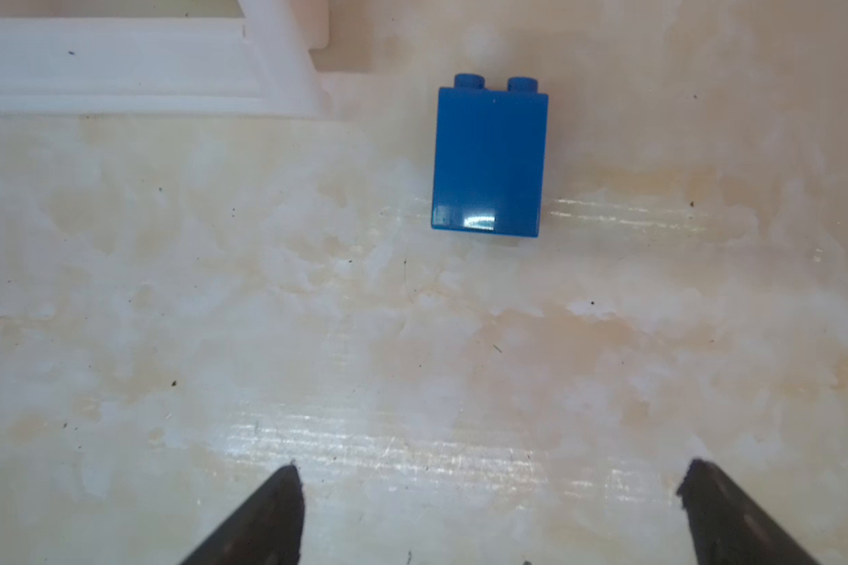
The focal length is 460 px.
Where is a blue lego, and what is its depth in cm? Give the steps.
Location: (489, 122)
Edge pixels: (436, 150), (544, 158)
Size in pixels = √((544 − 436)² + (158 − 150)²) = 108 px
Real size ≈ 3.1 cm
Depth = focal length × real size ÷ size in pixels = 460 × 3.1 ÷ 108 = 13.2 cm
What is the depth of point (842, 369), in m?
0.16
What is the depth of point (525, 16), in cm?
15.9
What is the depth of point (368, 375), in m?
0.17
